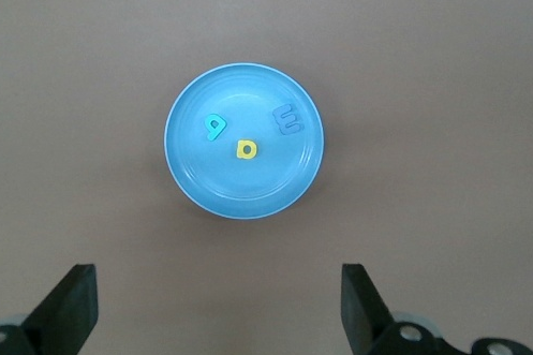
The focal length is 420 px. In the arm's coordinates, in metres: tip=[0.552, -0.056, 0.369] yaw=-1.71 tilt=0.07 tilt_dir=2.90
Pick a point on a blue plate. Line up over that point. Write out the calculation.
Blue plate: pixel (245, 137)
Going straight down, the gripper lands at: (240, 118)
Error right in the picture ≈ 0.005 m
Error up in the picture ≈ -0.024 m
Picture right, in the arm's axes = (cos(yaw), sin(yaw)) = (cos(-1.71), sin(-1.71)) = (-0.139, -0.990)
Picture up, in the arm's axes = (-sin(yaw), cos(yaw)) = (0.990, -0.139)
Move = error right × picture right + error up × picture up = 0.005 × (-0.139, -0.990) + (-0.024) × (0.990, -0.139) = (-0.024, -0.002) m
Target = tip + move = (0.552, -0.056) + (-0.024, -0.002) = (0.528, -0.058) m
Distance to move = √((-0.024)² + (-0.002)²) = 0.024 m
Lined up before the move (within 0.02 m)? 0.024 ≥ 0.02, so no
